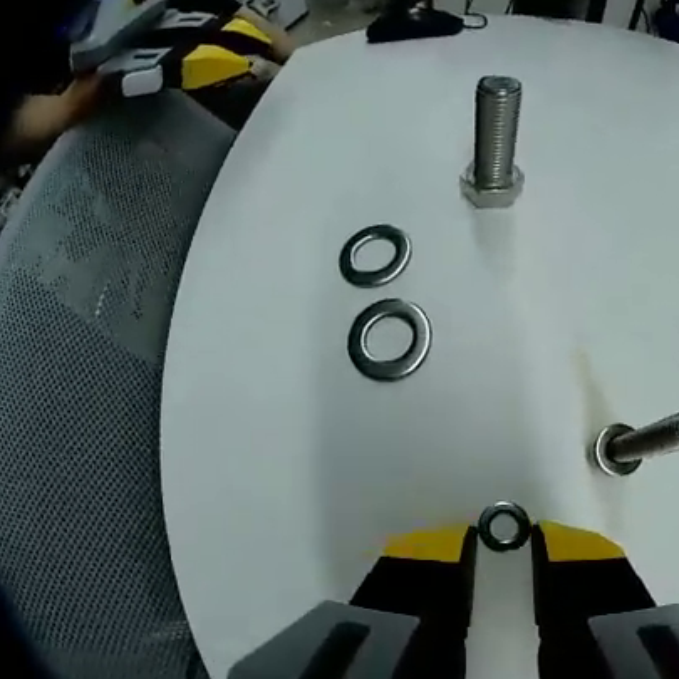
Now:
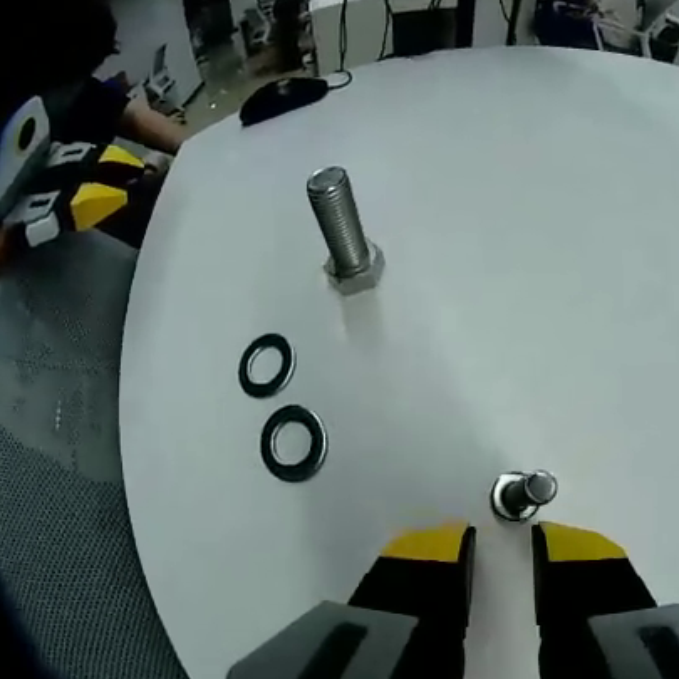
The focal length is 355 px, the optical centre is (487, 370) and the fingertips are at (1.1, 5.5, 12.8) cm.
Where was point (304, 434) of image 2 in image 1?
[404, 332]
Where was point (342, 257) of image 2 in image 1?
[486, 167]
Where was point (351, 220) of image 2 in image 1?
[509, 132]
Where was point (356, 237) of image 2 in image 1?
[507, 151]
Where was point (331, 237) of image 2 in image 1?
[482, 141]
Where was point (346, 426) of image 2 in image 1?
[456, 334]
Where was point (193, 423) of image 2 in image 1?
[271, 300]
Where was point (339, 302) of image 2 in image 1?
[470, 212]
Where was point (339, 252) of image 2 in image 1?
[485, 161]
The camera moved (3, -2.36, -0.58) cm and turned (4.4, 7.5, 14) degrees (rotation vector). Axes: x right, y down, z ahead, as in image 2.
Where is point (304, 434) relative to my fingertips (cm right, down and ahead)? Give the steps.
In image 1: (404, 332)
Lens distortion: too large to triangulate
Depth ≈ 14.6 cm
Right of the camera ≈ -8.4 cm
Down from the camera ≈ 2.9 cm
Offset = (right, down, depth) − fingertips = (-8.4, 2.9, 14.6) − (1.1, 5.5, 12.8) = (-9.5, -2.6, 1.8) cm
Is that point where the fingertips would close? no
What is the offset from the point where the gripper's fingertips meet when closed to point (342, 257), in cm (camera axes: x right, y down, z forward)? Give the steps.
In image 1: (486, 167)
Lens distortion: too large to triangulate
Depth ≈ 15.9 cm
Right of the camera ≈ -7.2 cm
Down from the camera ≈ -5.6 cm
Offset = (right, down, depth) − fingertips = (-7.2, -5.6, 15.9) − (1.1, 5.5, 12.8) = (-8.3, -11.1, 3.1) cm
Is that point where the fingertips would close? no
